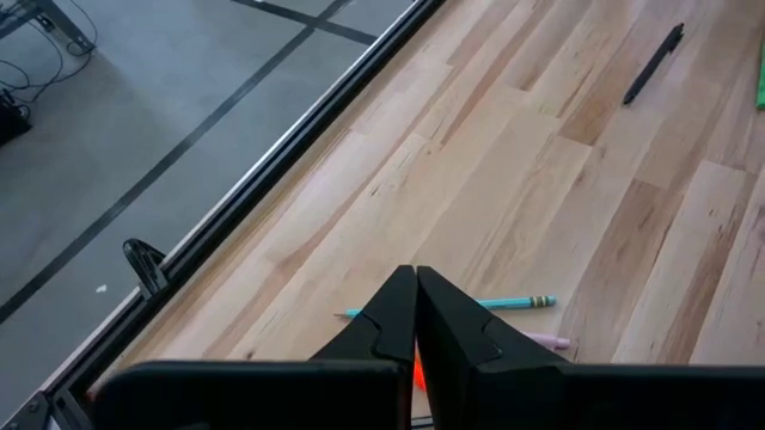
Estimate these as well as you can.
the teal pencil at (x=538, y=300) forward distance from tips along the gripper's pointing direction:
7.3 inches
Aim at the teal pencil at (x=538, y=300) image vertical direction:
down
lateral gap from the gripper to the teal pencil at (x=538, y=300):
4.7 inches right
